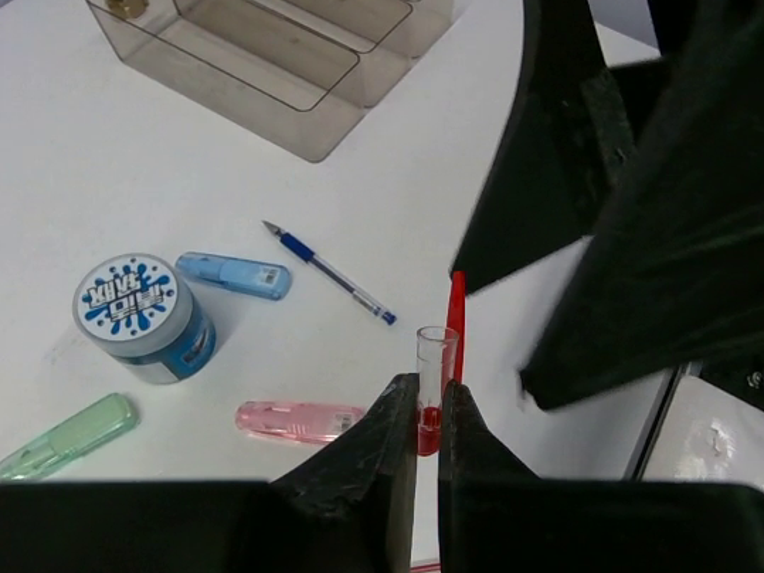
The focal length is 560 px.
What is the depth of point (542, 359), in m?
0.117
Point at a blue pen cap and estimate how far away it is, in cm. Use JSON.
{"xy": [260, 278], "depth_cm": 41.1}
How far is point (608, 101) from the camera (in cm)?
18.8
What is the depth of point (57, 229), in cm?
42.9
